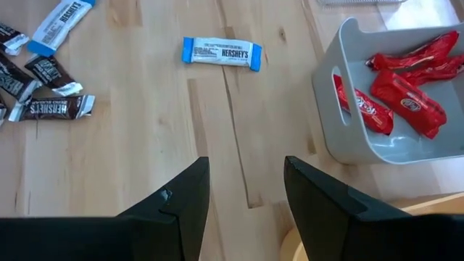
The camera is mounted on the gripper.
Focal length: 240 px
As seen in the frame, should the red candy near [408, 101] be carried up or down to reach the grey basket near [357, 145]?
down
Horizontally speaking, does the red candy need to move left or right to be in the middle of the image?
left
